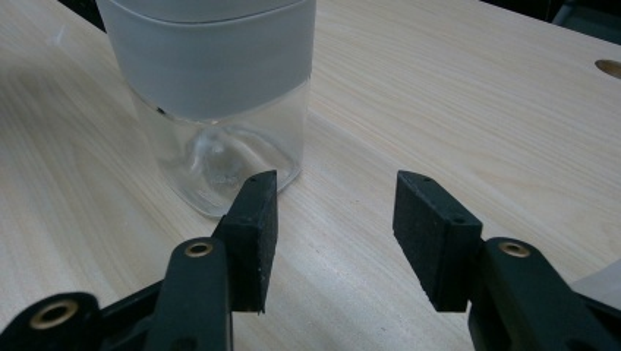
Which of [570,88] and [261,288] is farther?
[570,88]

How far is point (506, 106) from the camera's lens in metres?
0.27

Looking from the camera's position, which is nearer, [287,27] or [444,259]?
[444,259]

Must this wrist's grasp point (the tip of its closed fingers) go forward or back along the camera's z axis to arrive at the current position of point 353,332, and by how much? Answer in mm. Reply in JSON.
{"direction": "forward", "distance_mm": 23}

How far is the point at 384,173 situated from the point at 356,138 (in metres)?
0.04

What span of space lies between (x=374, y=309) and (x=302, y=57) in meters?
0.11

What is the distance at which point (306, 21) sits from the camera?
0.12 meters

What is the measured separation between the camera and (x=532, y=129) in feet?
0.81

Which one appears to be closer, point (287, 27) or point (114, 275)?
point (287, 27)

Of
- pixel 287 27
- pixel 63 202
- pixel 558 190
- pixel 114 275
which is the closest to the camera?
pixel 287 27

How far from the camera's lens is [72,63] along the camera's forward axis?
25.8 cm

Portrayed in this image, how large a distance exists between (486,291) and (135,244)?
15.0 centimetres

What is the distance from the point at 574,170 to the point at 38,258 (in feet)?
1.05

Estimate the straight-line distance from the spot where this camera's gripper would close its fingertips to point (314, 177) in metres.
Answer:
0.08

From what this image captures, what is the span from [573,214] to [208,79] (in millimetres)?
218

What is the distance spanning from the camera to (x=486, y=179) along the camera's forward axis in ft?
0.67

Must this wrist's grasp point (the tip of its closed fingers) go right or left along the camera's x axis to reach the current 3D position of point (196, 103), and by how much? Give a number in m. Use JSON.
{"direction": "left", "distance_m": 0.048}

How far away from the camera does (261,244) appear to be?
7.6cm

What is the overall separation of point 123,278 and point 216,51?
0.11 meters

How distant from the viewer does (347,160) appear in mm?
207

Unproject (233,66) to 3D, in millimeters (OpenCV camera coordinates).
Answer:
(-25, -36, 106)

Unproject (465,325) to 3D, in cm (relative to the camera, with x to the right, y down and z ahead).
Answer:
(6.9, 6.7, 14.0)

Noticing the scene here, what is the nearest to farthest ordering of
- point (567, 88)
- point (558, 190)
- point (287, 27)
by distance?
point (287, 27) < point (558, 190) < point (567, 88)

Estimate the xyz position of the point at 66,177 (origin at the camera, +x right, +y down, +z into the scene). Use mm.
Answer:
(-138, 1, 179)

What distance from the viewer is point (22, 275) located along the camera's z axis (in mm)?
140

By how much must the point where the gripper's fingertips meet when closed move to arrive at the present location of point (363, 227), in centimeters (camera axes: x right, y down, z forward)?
(2.0, 2.2, 6.0)

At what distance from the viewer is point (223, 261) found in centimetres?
6.7
